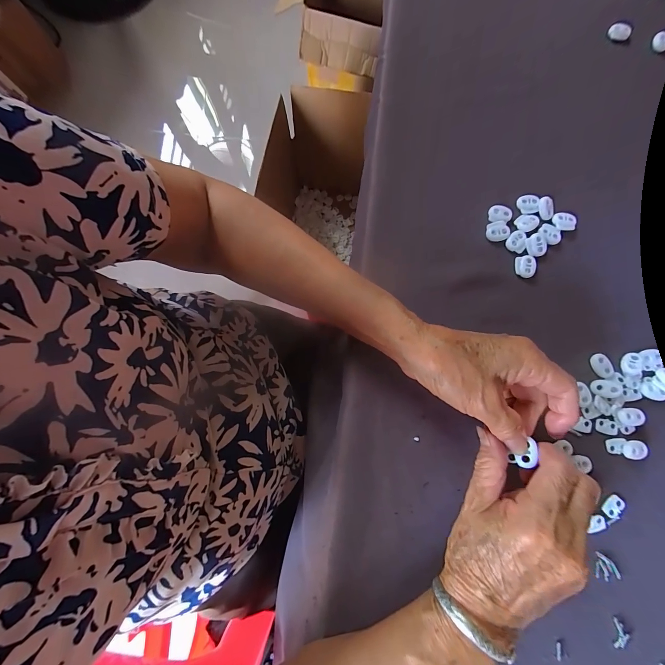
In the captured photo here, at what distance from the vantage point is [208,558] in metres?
0.257

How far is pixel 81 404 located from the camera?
0.501ft

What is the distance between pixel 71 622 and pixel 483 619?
23.2 cm

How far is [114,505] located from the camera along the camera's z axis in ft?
0.569

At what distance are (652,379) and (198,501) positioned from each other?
0.407 meters

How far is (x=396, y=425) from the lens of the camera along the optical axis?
10.90 inches

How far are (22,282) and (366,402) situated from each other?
23.7 cm

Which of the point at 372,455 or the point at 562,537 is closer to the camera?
the point at 562,537

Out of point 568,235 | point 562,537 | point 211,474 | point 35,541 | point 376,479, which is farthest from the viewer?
point 568,235

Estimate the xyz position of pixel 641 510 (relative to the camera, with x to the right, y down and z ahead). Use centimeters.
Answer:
(26.6, 15.3, 26.5)

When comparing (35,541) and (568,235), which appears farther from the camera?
(568,235)

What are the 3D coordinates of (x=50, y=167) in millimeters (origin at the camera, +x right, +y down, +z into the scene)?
(-143, -84, 156)

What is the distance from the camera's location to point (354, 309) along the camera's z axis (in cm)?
23.6

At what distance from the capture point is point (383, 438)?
0.909 ft

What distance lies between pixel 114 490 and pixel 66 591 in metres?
0.047

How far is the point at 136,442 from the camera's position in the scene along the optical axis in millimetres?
178

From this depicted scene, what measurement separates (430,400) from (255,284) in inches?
7.48

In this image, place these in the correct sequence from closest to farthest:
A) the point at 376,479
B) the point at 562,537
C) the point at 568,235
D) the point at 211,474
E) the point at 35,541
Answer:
the point at 35,541 < the point at 562,537 < the point at 211,474 < the point at 376,479 < the point at 568,235

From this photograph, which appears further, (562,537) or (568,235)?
(568,235)

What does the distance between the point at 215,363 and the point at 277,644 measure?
0.866 ft

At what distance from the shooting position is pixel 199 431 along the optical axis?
245mm

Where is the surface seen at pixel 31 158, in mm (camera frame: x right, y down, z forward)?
(-146, -85, 150)

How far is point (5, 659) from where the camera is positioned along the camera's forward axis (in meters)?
0.138
